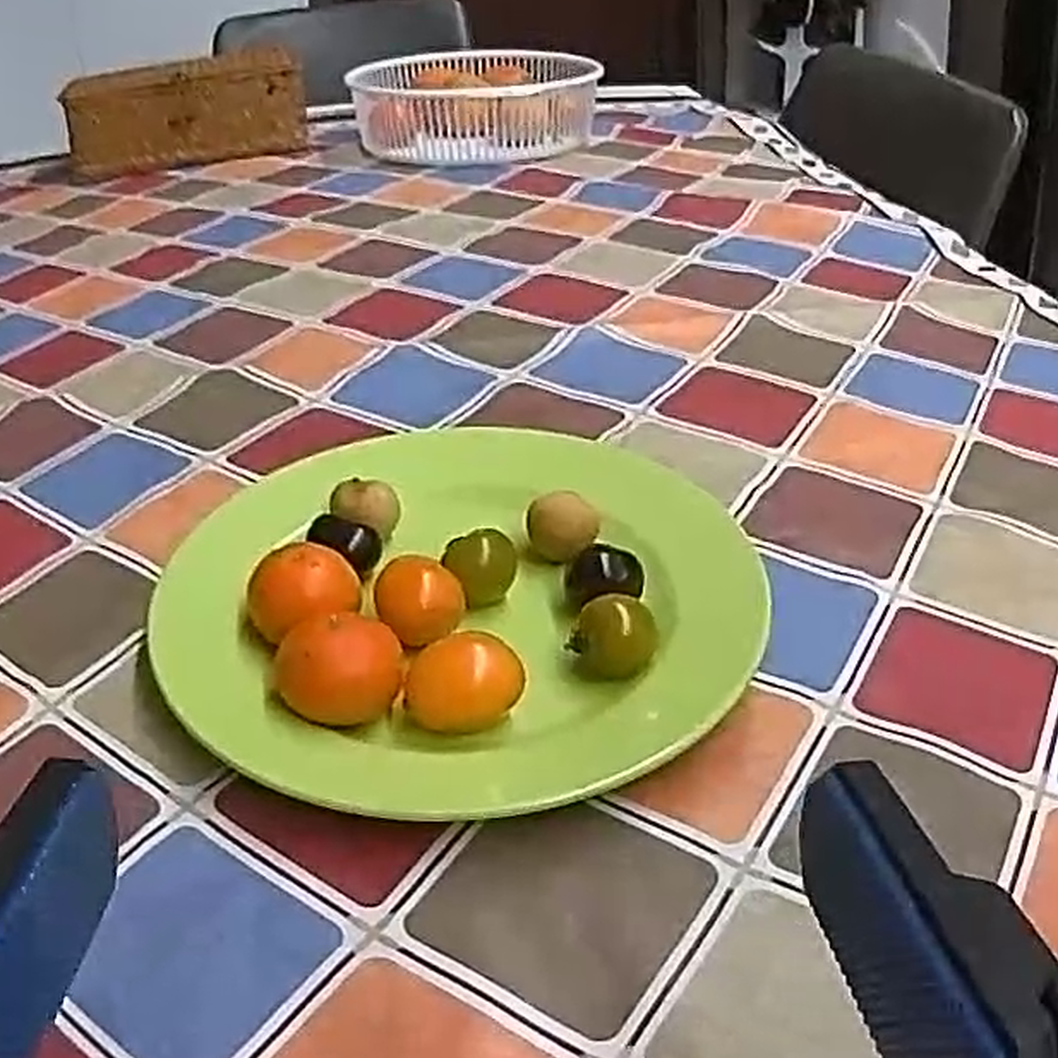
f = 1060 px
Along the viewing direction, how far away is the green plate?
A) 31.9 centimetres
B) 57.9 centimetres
A

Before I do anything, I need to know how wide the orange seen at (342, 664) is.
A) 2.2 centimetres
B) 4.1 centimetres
B

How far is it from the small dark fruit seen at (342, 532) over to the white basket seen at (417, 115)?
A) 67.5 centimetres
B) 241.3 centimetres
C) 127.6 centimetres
A

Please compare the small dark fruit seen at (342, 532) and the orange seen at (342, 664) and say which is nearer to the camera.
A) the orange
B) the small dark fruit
A

